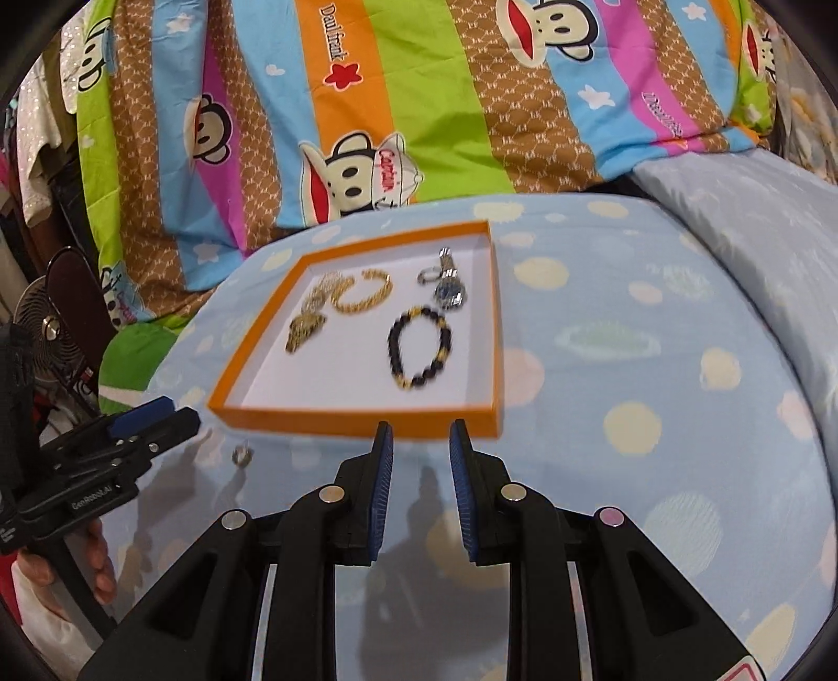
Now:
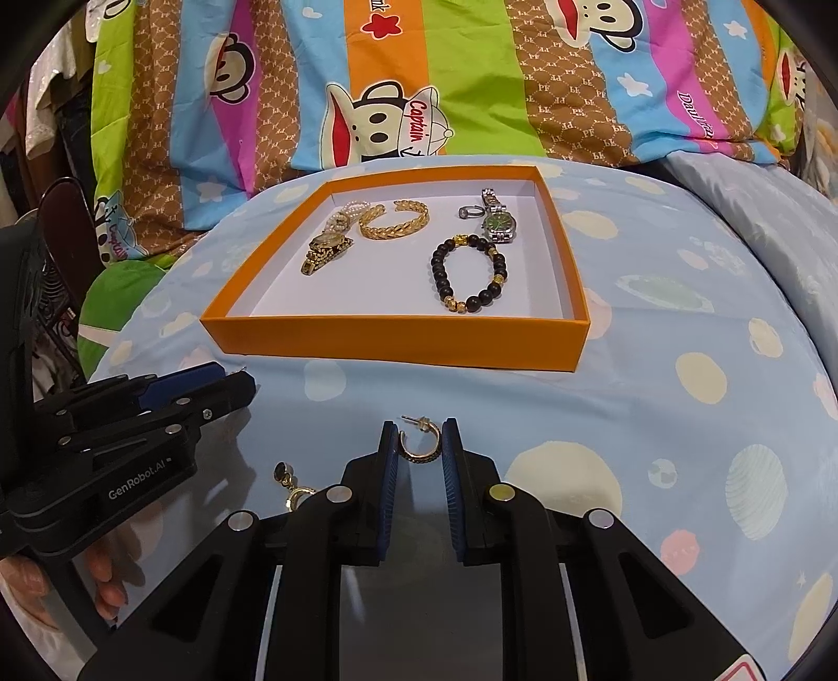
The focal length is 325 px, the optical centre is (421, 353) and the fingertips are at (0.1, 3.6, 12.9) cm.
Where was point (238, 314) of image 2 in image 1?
[233, 402]
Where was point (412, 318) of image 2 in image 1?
[362, 412]
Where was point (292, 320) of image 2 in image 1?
[272, 413]
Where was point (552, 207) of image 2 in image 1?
[496, 268]
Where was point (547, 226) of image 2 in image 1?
[492, 288]
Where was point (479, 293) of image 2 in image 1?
[423, 370]
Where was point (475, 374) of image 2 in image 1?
[416, 449]
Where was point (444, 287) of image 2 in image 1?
[396, 366]
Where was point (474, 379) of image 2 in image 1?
[415, 454]
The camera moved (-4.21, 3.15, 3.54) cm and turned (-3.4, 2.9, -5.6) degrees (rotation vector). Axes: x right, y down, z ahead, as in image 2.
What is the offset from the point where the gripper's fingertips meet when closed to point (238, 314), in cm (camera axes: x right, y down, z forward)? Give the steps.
In image 1: (233, 402)
Lens distortion: too large to triangulate
Estimated depth ≈ 19.5 cm
Right of the camera ≈ -12.4 cm
Down from the camera ≈ -2.7 cm
Offset = (right, down, depth) - fingertips = (-12.4, -2.7, 19.5) - (0.1, 3.6, 12.9) = (-12.5, -6.3, 6.6) cm
Would closing now pinch that exact spot? no
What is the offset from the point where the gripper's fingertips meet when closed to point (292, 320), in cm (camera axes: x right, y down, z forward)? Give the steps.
In image 1: (272, 413)
Lens distortion: too large to triangulate
Estimated depth ≈ 14.5 cm
Right of the camera ≈ -6.1 cm
Down from the camera ≈ -1.5 cm
Offset = (right, down, depth) - fingertips = (-6.1, -1.5, 14.5) - (0.1, 3.6, 12.9) = (-6.2, -5.1, 1.6) cm
Would closing now pinch that exact spot? no
